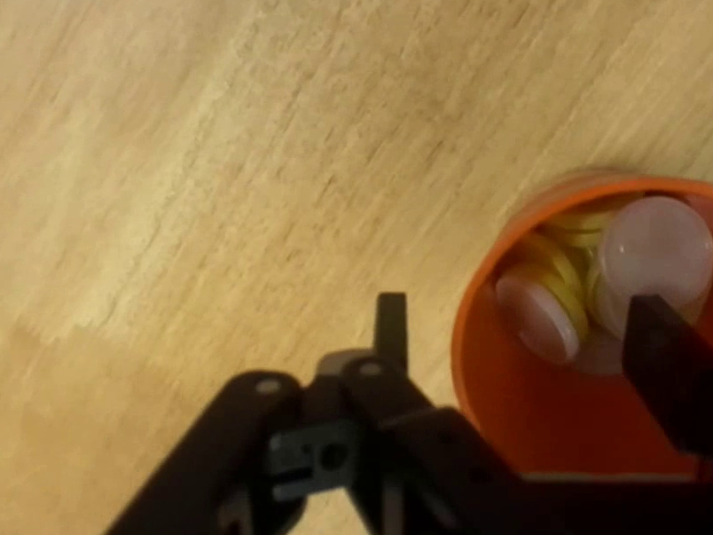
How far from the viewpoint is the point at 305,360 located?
0.245 metres

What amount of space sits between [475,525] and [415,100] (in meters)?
0.157

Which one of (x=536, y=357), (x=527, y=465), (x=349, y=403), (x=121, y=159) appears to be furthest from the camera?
(x=121, y=159)

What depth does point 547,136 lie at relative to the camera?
7.98 inches

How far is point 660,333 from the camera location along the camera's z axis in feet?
0.470

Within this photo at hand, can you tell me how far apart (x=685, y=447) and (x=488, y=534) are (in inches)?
3.17

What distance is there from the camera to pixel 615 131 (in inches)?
7.78

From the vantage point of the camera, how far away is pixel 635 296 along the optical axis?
15.9cm

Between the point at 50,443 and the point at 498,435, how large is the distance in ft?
0.690

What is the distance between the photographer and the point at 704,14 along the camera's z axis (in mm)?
183

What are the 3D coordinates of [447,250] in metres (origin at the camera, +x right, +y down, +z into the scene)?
(0.031, -0.006, 0.221)

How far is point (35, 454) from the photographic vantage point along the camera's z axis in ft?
0.940

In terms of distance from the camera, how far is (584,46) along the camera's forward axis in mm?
193

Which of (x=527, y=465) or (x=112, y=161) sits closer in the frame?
(x=527, y=465)

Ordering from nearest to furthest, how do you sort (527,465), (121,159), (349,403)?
(349,403), (527,465), (121,159)

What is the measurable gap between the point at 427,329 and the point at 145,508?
15.1 cm

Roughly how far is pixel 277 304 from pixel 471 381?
0.351 feet

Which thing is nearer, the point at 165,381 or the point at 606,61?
the point at 606,61

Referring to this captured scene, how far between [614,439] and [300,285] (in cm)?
11.8

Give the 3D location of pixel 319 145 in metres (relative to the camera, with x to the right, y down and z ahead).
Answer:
(-0.012, -0.041, 0.220)

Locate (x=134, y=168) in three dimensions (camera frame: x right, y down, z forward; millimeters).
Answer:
(-79, -36, 237)

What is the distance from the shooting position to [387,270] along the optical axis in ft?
0.747
